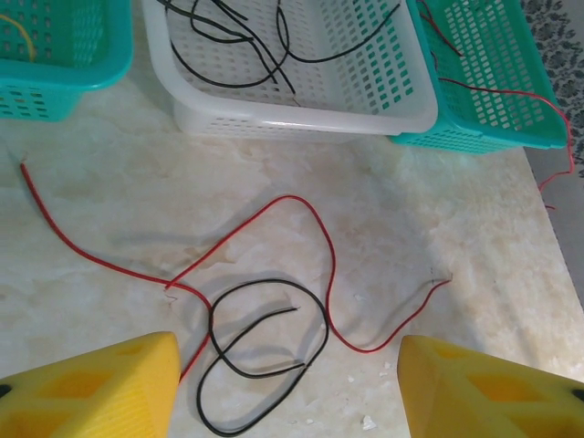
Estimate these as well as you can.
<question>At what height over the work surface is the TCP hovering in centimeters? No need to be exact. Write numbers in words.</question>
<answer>twenty-one centimetres</answer>
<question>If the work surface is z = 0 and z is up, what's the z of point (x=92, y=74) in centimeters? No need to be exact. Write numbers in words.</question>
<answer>eleven centimetres</answer>
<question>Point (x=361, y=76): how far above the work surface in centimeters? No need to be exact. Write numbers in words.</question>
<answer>five centimetres</answer>
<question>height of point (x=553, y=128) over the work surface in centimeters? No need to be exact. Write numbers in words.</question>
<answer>ten centimetres</answer>
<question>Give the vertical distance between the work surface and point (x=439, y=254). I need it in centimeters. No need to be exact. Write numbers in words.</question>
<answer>zero centimetres</answer>
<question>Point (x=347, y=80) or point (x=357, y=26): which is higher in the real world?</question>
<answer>point (x=357, y=26)</answer>
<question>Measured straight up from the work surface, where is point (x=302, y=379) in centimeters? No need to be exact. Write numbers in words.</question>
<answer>zero centimetres</answer>
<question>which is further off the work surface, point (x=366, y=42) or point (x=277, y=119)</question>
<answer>point (x=277, y=119)</answer>
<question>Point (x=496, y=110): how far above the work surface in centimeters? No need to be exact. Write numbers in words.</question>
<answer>four centimetres</answer>
